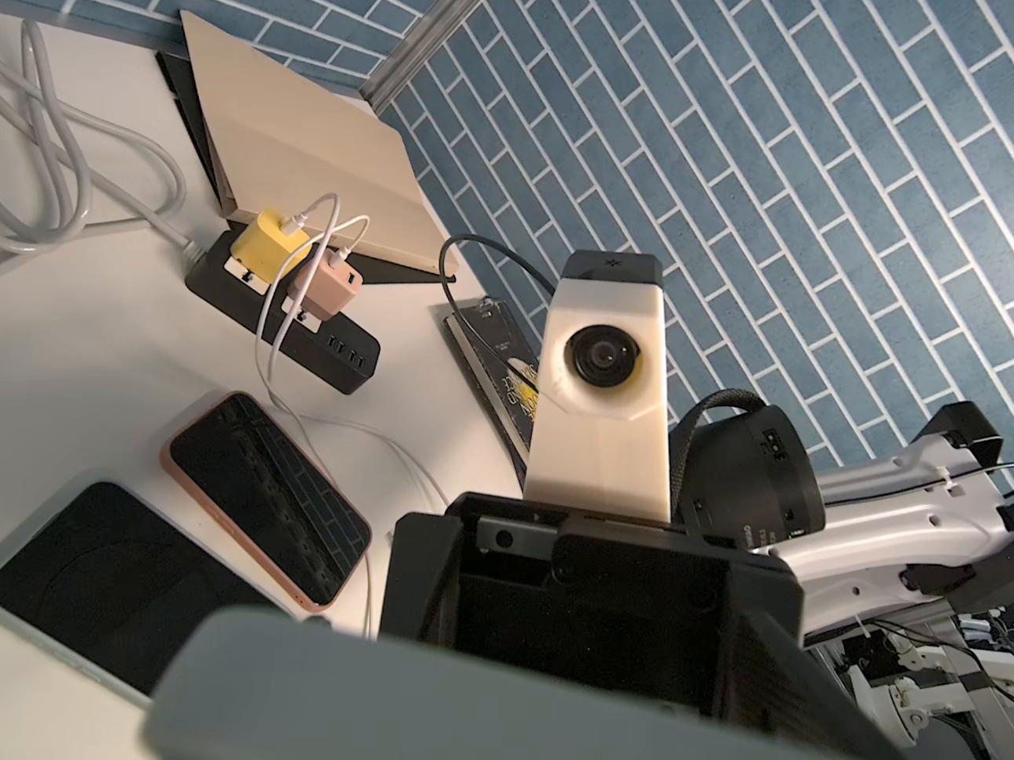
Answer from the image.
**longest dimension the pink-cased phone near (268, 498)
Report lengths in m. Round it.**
Around 0.14 metres.

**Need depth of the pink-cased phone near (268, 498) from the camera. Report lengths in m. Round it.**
Around 0.36 metres.

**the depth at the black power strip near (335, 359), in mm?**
Around 442 millimetres.

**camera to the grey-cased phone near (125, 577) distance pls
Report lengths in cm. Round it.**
Around 28 centimetres.

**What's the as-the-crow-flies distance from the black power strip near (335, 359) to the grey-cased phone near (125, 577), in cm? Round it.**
Around 20 centimetres.

